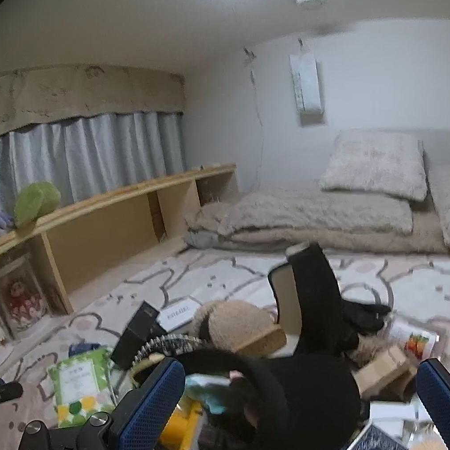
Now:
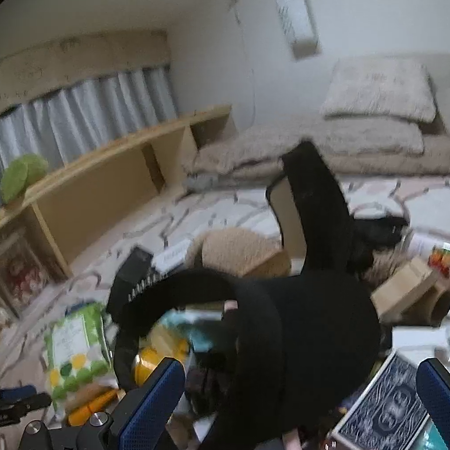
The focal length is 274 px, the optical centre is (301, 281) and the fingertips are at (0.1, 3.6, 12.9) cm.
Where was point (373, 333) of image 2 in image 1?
[354, 406]
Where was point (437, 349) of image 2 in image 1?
[406, 421]
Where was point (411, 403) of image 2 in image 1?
out of view
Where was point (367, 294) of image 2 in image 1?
[352, 375]
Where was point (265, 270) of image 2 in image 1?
[264, 343]
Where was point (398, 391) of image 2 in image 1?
out of view
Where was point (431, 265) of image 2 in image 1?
[407, 350]
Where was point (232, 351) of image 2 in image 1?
[240, 414]
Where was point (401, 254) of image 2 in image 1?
[383, 339]
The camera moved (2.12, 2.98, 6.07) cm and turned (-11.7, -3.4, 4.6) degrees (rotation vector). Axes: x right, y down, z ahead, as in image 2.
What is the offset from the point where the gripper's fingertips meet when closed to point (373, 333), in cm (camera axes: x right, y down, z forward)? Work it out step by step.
Same point in image 1: (354, 406)
Lens distortion: too large to triangulate
Estimated depth ≈ 23.1 cm
Right of the camera ≈ 6.2 cm
Down from the camera ≈ 4.5 cm
From the fingertips = (right, down, depth) − fingertips = (6.2, 4.5, 23.1) − (0.1, 3.6, 12.9) = (6.1, 0.9, 10.2) cm
Is that point where the fingertips would close? no
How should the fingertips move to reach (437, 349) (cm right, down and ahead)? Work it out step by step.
Same point in image 1: (406, 421)
Lens distortion: too large to triangulate
Estimated depth ≈ 23.1 cm
Right of the camera ≈ 12.8 cm
Down from the camera ≈ 6.4 cm
From the fingertips = (right, down, depth) − fingertips = (12.8, 6.4, 23.1) − (0.1, 3.6, 12.9) = (12.7, 2.8, 10.2) cm
Is that point where the fingertips would close? no
